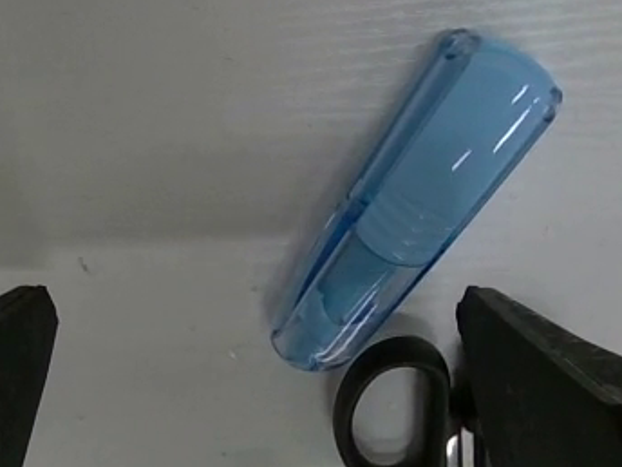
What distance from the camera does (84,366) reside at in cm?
17.3

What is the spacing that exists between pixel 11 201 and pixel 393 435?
11.3 cm

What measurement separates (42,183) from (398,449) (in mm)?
115

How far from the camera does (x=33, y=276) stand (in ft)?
0.525

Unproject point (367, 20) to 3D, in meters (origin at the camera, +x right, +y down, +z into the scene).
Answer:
(0.011, -0.042, 0.140)

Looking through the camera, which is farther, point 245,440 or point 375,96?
point 245,440

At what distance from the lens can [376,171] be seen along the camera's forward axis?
14.6cm

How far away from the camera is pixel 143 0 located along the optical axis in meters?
0.135

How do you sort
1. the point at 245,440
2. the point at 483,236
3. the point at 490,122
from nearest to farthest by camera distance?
the point at 490,122
the point at 483,236
the point at 245,440

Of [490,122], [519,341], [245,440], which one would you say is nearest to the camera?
[519,341]

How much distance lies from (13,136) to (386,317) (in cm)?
9.1

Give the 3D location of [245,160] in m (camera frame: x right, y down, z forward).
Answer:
(-0.014, -0.016, 0.151)

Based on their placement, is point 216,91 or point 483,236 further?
point 483,236

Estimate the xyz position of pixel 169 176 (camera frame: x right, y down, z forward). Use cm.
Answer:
(-3.1, -1.2, 15.2)

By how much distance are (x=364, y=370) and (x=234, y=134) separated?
67 millimetres

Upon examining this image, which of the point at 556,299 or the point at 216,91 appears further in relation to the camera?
the point at 556,299

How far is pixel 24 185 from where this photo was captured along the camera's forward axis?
150 mm

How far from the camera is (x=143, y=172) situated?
151 millimetres

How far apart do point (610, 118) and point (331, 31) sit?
64 millimetres

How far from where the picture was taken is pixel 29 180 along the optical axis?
0.490ft

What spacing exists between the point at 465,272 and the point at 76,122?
0.310 feet

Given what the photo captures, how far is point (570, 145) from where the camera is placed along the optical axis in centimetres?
15.6

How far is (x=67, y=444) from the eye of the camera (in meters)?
0.184
